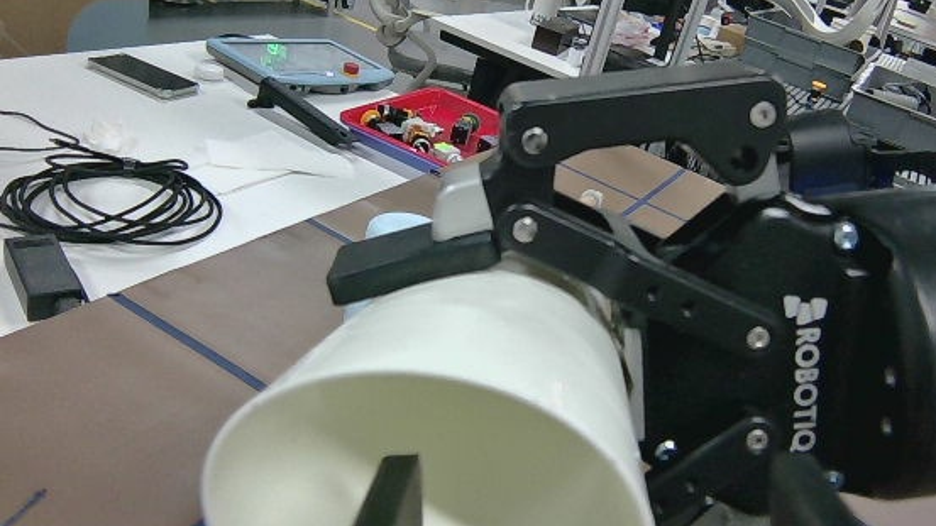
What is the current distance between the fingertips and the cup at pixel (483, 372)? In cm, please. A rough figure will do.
Around 5 cm to the cup at pixel (483, 372).
